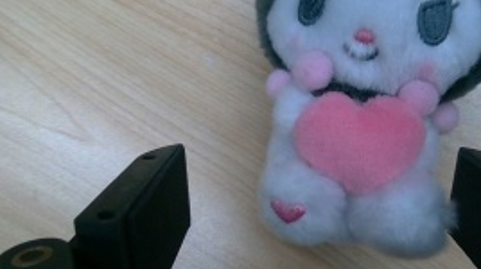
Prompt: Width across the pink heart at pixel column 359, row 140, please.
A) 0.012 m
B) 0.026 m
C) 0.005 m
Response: B) 0.026 m

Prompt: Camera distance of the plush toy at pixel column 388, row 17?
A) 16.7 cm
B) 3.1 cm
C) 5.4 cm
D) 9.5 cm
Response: D) 9.5 cm

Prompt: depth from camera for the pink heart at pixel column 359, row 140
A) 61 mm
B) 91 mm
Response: B) 91 mm

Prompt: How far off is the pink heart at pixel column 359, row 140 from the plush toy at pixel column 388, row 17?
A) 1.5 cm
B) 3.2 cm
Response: B) 3.2 cm

